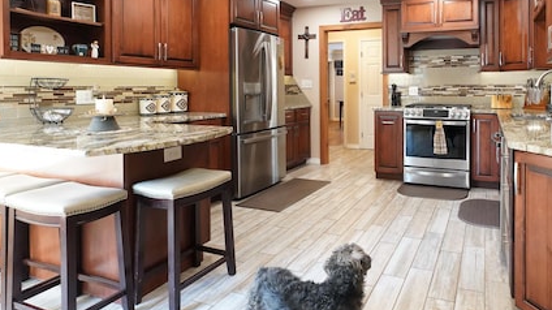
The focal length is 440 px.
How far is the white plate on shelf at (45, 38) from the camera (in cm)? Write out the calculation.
Opposite edges: (19, 38), (65, 42)
Physical span ≈ 34.5 cm
Span in the image = √((65 − 19)² + (42 − 38)²) = 46 px
Distance from the camera = focal length × physical span ÷ span in the image = 440 × 34.5 ÷ 46 = 330.0 cm
